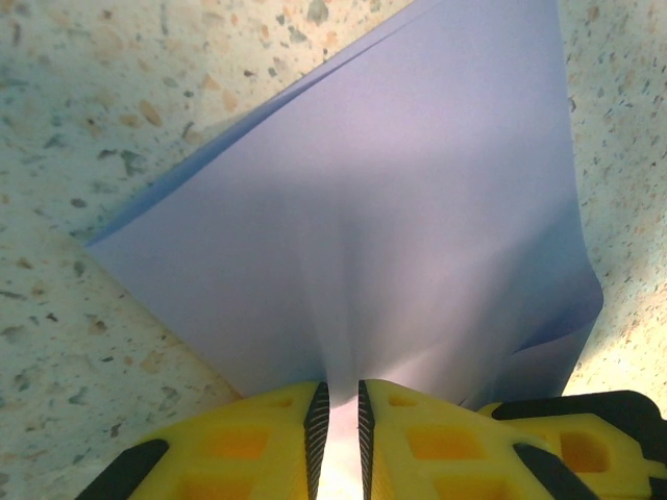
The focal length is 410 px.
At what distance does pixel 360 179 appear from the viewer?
7.7 centimetres

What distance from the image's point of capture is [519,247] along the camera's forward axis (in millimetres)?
107

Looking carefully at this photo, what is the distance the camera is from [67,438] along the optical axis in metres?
0.068

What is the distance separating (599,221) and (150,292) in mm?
126

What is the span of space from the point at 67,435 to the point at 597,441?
112mm

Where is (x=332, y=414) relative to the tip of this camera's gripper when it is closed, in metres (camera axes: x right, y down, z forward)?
(-0.001, 0.005, 0.003)

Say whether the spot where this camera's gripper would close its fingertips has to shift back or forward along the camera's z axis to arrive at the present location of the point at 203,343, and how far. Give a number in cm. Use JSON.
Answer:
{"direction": "back", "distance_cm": 2.0}

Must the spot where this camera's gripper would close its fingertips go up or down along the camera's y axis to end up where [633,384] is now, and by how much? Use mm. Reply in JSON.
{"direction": "down", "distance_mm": 28}

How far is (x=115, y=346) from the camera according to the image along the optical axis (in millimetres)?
66

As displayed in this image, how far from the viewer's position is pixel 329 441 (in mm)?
99

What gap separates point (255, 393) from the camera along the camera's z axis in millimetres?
82

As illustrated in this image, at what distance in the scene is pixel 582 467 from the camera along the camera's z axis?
0.327 ft

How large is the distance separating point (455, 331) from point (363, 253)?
1.61 inches

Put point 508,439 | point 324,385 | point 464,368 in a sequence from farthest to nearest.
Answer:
point 464,368 > point 324,385 > point 508,439

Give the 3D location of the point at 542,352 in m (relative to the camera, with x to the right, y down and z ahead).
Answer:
(0.068, 0.034, 0.132)

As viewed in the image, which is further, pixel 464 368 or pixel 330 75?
pixel 464 368

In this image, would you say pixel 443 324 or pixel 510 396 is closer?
pixel 443 324

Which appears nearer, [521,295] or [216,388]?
[216,388]

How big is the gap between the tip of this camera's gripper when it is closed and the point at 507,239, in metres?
0.058

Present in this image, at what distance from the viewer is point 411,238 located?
0.287 ft

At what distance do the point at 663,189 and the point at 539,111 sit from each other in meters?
0.076

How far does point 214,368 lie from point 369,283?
35mm

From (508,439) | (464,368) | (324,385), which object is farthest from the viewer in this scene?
(464,368)

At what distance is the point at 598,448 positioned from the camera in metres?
0.096

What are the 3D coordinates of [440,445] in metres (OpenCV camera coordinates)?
(0.019, 0.034, 0.070)

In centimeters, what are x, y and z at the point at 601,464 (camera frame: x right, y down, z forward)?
(6.3, 5.0, 9.4)

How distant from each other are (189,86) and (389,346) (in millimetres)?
69
